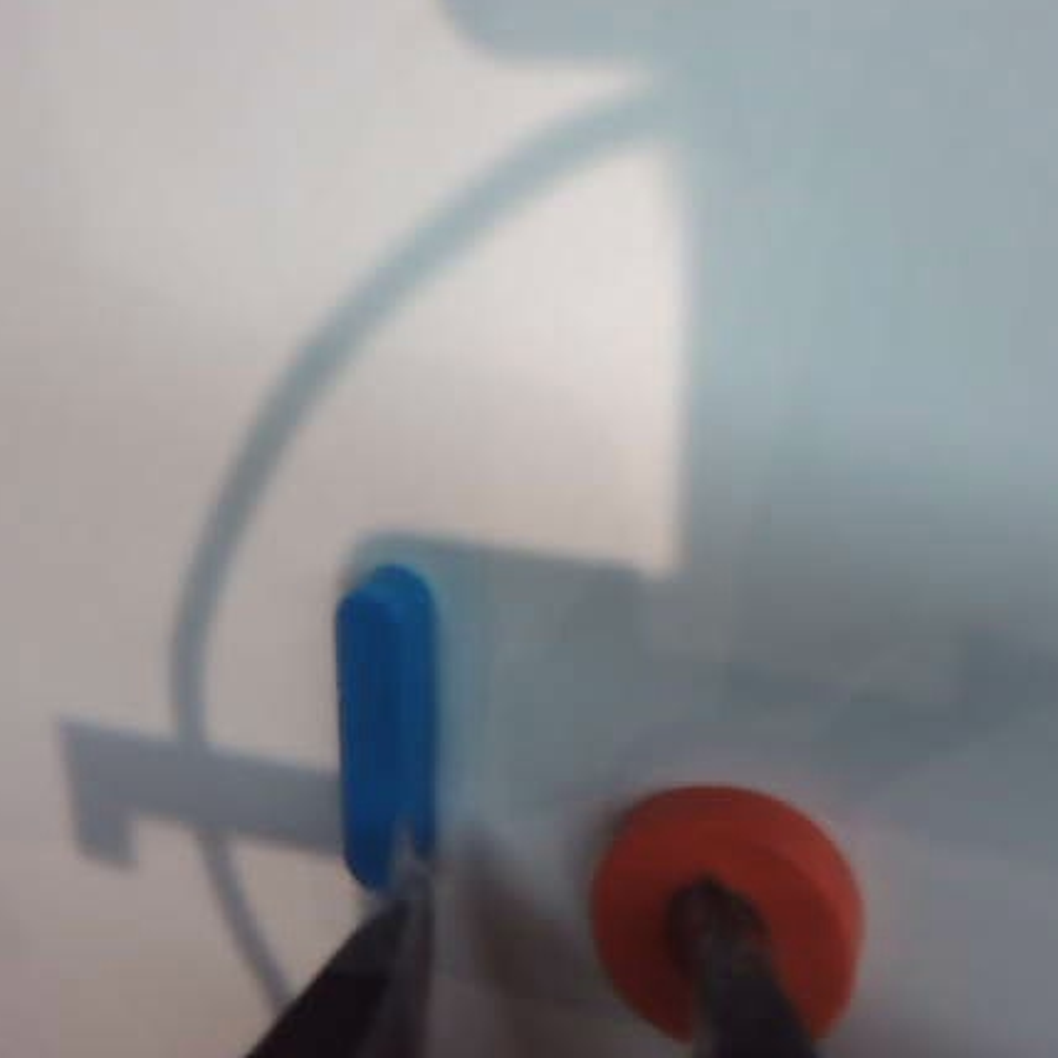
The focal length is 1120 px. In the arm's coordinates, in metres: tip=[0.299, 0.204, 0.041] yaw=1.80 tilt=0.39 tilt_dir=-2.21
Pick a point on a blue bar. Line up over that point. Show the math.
Blue bar: pixel (384, 720)
Where the gripper would land: (575, 875)
Error right in the image: about -0.018 m
Error up in the image: about 0.011 m
Image right, in the arm's axes = (cos(yaw), sin(yaw)) = (cos(1.80), sin(1.80)) = (-0.227, 0.974)
Image up, in the arm's axes = (-sin(yaw), cos(yaw)) = (-0.974, -0.227)
Move = error right * image right + error up * image up = -0.018 * (-0.227, 0.974) + 0.011 * (-0.974, -0.227) = (-0.007, -0.020) m
Target = tip + move = (0.299, 0.204) + (-0.007, -0.020) = (0.292, 0.184) m
Length of the move = sqrt((-0.007)^2 + (-0.020)^2) = 0.021 m
Already lined up (within 0.02 m)? 0.021 >= 0.02, so no
